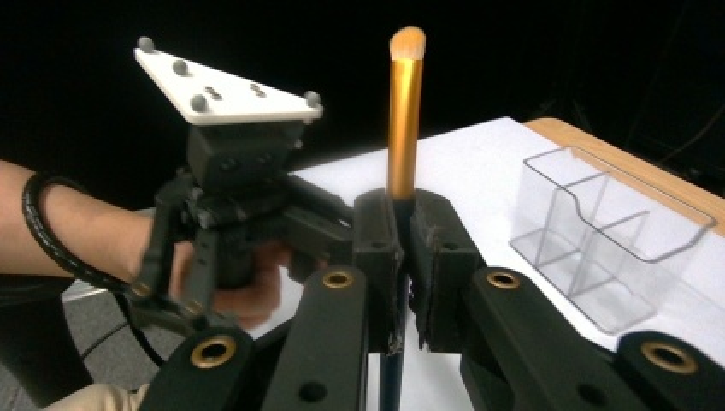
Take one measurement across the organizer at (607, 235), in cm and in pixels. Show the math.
Physical size ≈ 11.4 cm
Edges: (561, 292), (629, 175)
Size in the image = √((629 − 561)² + (292 − 175)²) = 135 px
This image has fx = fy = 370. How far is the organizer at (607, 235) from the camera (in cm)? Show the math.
Depth = focal length × physical size ÷ size in the image = 370 × 11.4 ÷ 135 = 31.2 cm
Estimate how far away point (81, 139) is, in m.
1.02
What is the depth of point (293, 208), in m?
0.20
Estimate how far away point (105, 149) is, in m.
1.05
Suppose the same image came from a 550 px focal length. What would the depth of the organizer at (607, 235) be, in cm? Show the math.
Depth = focal length × physical size ÷ size in the image = 550 × 11.4 ÷ 135 = 46.4 cm
